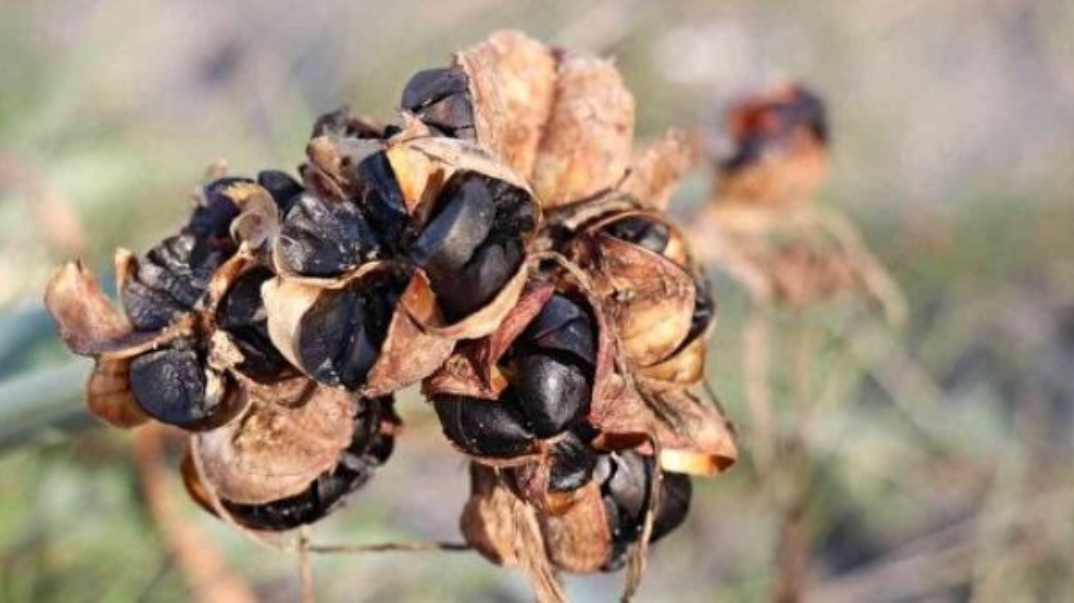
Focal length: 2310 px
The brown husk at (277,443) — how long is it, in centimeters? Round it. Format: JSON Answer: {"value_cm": 2}
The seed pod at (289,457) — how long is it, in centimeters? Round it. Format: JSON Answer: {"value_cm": 3}
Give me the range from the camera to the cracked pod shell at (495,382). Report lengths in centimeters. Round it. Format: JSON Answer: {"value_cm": 27}
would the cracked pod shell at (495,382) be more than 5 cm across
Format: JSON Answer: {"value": false}
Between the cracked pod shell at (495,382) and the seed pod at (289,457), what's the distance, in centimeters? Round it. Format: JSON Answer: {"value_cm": 3}
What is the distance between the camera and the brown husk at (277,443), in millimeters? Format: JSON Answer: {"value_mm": 279}
